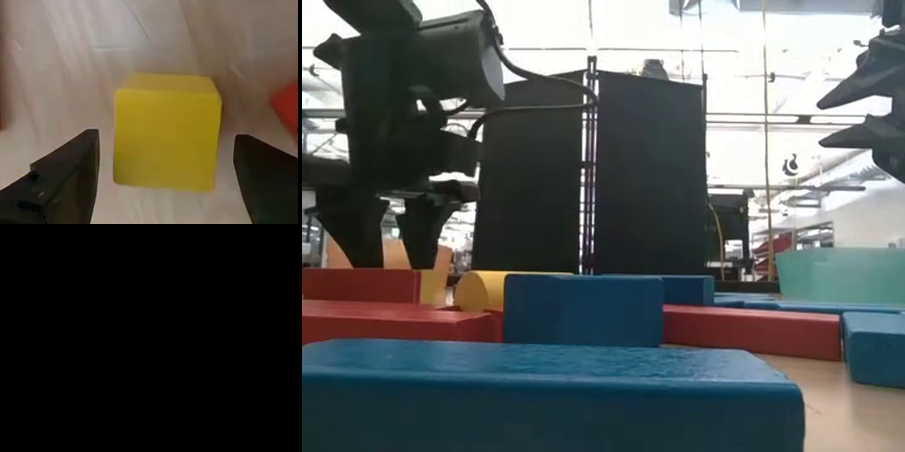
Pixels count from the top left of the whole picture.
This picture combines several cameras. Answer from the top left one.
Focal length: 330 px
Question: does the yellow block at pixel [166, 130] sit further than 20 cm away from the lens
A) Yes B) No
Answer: B

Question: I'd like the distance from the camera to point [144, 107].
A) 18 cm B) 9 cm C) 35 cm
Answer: B

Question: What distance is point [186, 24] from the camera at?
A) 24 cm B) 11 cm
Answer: B

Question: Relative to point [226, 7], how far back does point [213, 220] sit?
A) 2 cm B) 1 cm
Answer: A

